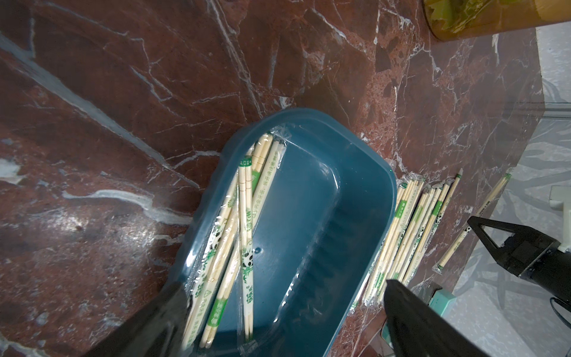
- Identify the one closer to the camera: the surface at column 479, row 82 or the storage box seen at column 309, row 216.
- I'd say the storage box seen at column 309, row 216.
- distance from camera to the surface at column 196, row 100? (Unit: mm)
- Approximately 142 mm.
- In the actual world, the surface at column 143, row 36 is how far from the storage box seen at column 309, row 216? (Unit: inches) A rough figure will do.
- roughly 8 in
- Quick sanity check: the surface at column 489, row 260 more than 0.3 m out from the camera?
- yes
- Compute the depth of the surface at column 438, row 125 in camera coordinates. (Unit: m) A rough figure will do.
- Roughly 0.31 m.
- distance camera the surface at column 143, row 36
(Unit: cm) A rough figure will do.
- Depth: 12 cm.
